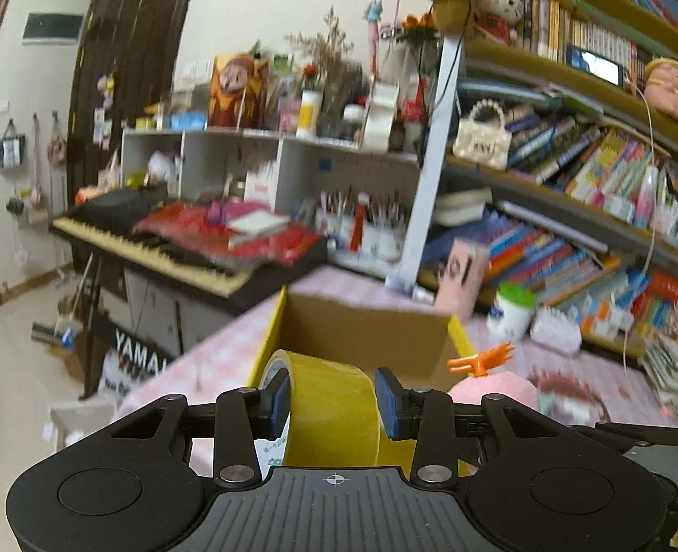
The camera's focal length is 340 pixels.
* **more distant: the yellow tape roll at 332,411 or the black keyboard at 164,253:** the black keyboard
* **depth reading for the open yellow cardboard box at 368,339:** 464 mm
* **point-to-point distance the black keyboard at 164,253–the open yellow cardboard box at 368,339:** 541 mm
